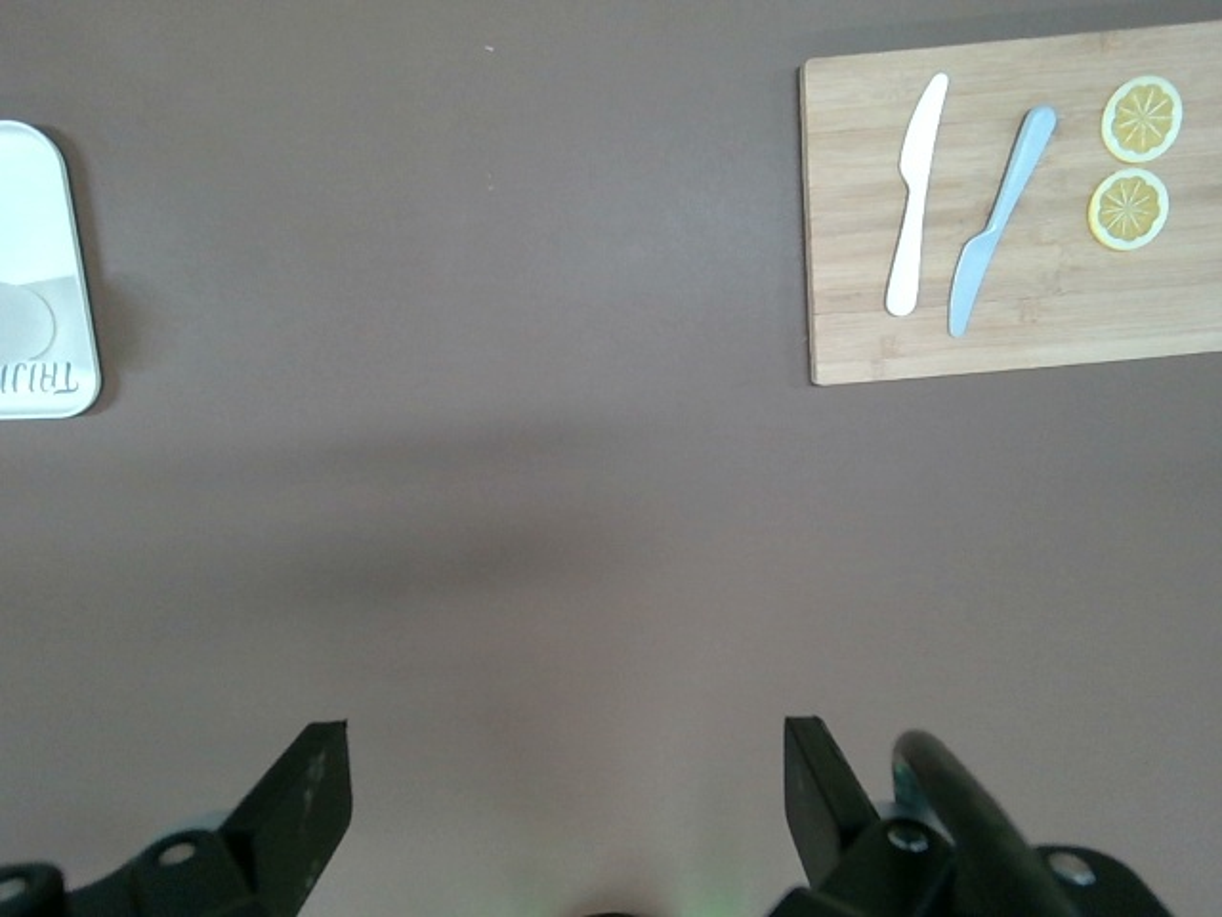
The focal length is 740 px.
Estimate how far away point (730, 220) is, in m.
0.568
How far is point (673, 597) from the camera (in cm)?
62.5
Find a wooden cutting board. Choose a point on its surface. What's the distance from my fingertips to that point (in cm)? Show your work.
Where the fingertips would meet: at (566, 730), depth: about 16.4 cm
Wooden cutting board: at (1062, 300), depth: about 56.9 cm
Ahead = object depth - fingertip depth = 56.9 - 16.4 = 40.5 cm
Right of the fingertips: about 35.8 cm
Down from the fingertips: about -18.5 cm
Straight-line distance = sqrt(ahead^2 + right^2 + down^2) = sqrt(40.5^2 + 35.8^2 + (-18.5)^2) = 57.1 cm
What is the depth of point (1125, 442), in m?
0.601
